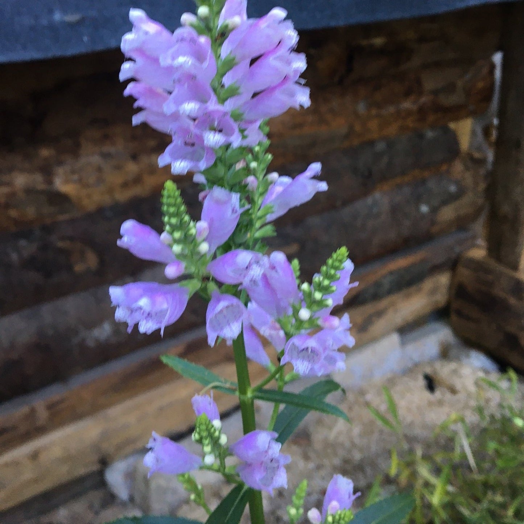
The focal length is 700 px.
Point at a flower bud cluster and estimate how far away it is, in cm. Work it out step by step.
Position in the image: (178, 223)
Edges: (166, 181), (189, 259)
Apparent span = √((189 - 166)² + (259 - 181)²) = 81 px
True span ≈ 2.9 cm
Depth = focal length × true span / apparent span = 700 × 2.9 / 81 = 25.1 cm
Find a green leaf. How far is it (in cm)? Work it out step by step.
Position in the image: (299, 402)
Edges: (255, 391), (348, 419)
Apparent span = √((348 - 255)² + (419 - 391)²) = 97 px
True span ≈ 3.9 cm
Depth = focal length × true span / apparent span = 700 × 3.9 / 97 = 28.1 cm
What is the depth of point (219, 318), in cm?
25.7
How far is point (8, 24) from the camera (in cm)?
33.0
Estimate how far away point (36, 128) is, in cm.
39.7
